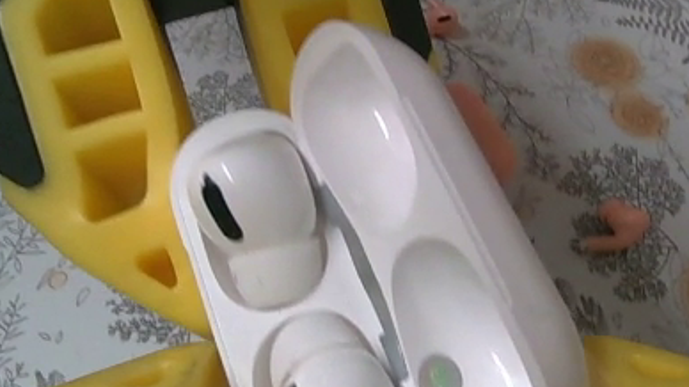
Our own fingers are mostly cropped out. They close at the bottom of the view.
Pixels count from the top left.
how much do i slide the jaws over and up or down so they're lined up on the charging case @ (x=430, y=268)
A rough figure will do. Right: 0 centimeters, then up: 2 centimeters
